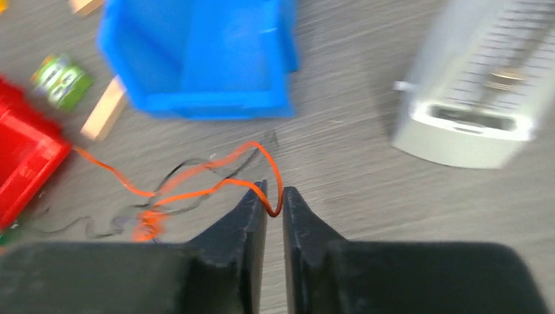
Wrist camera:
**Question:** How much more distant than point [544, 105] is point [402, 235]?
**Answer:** 8.2 centimeters.

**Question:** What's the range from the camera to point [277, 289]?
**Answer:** 29.8 centimeters.

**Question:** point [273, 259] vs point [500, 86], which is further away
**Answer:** Point [273, 259].

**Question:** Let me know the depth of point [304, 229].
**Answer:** 9.2 centimeters.

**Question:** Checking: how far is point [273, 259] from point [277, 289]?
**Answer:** 2.7 centimeters.

